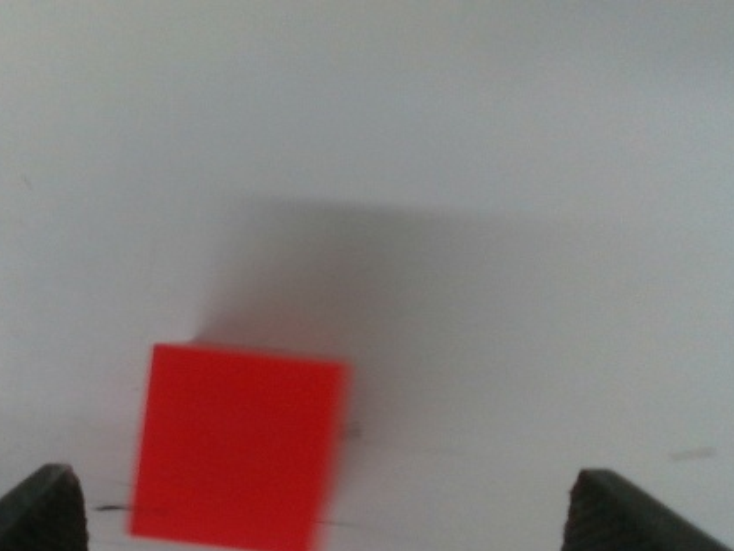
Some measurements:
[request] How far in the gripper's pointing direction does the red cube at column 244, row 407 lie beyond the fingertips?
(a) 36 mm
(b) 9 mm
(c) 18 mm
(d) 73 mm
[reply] d
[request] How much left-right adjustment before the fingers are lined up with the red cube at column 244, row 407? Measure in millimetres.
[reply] 16 mm left
